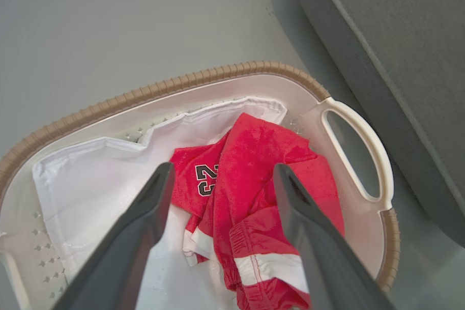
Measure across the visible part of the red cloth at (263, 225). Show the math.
True span: about 16.3 cm
Edges: (227, 133), (294, 305)
Span in pixels = sqrt((294 - 227)^2 + (305 - 133)^2) = 185 px
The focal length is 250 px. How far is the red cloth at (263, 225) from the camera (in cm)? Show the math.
Depth = focal length * true span / span in pixels = 250 * 16.3 / 185 = 22.0 cm
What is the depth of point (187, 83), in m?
0.205
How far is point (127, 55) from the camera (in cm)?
36.0
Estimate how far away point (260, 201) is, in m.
0.236
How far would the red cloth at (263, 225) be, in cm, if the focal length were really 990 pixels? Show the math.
Depth = focal length * true span / span in pixels = 990 * 16.3 / 185 = 87.2 cm
